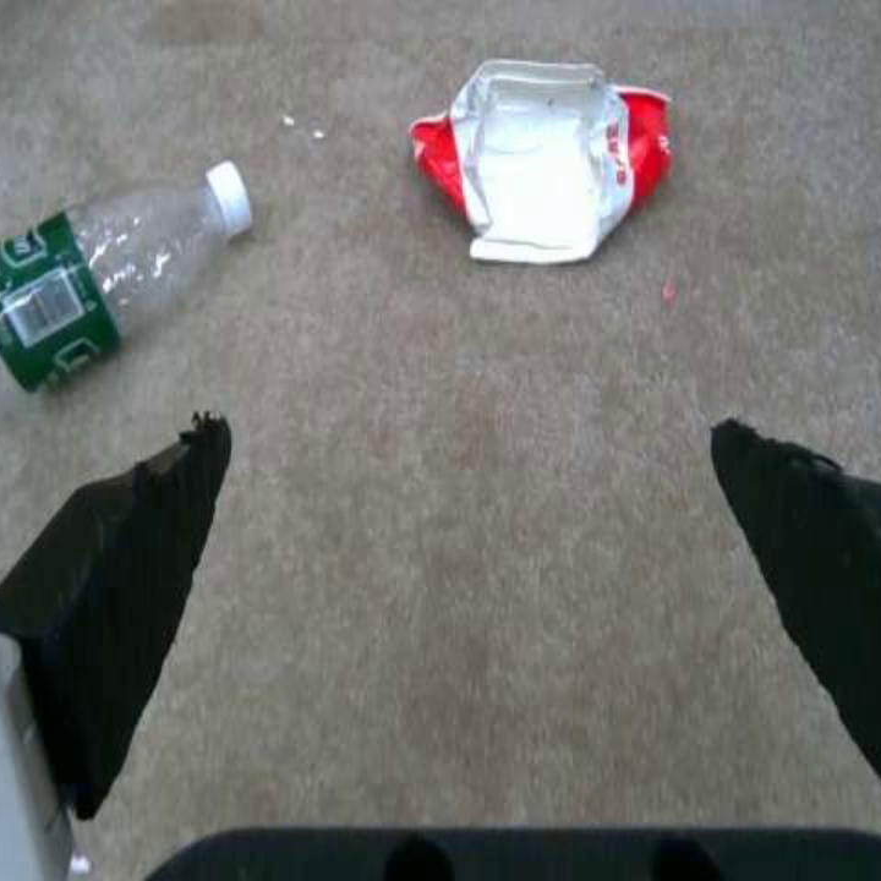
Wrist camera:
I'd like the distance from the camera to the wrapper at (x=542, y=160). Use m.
0.347 m.
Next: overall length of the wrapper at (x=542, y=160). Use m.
0.149 m.
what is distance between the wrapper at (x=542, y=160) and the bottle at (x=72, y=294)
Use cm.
26.6 cm.
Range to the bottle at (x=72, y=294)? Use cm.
32.0 cm.
